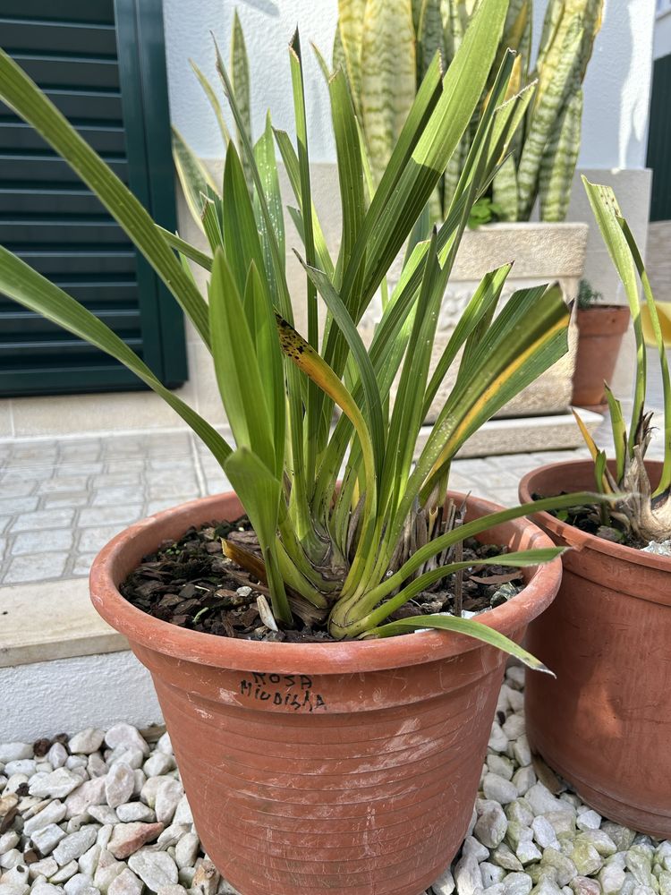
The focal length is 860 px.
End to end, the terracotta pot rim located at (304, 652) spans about 24.3 cm.
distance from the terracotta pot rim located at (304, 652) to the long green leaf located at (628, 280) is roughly 38.0 cm
